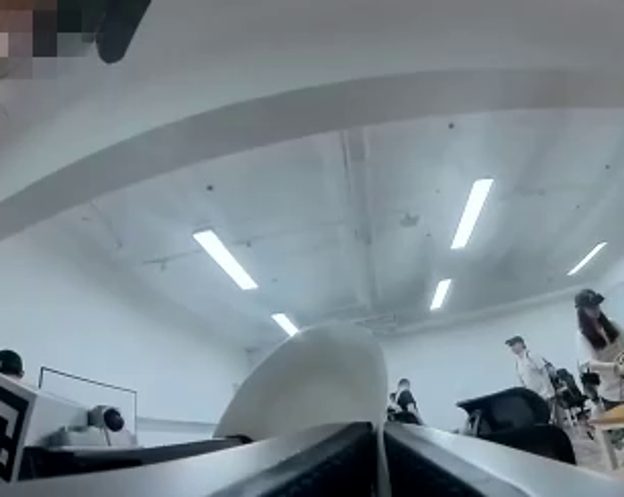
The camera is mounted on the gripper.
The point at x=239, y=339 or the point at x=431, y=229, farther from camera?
The point at x=239, y=339, it's more distant.
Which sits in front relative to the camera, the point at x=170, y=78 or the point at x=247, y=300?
The closer one is the point at x=170, y=78.
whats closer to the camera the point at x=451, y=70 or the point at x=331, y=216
It's the point at x=451, y=70.
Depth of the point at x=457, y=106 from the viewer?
Estimated at 1.19 meters.
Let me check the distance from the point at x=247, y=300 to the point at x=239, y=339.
My estimate is 1.69 meters.
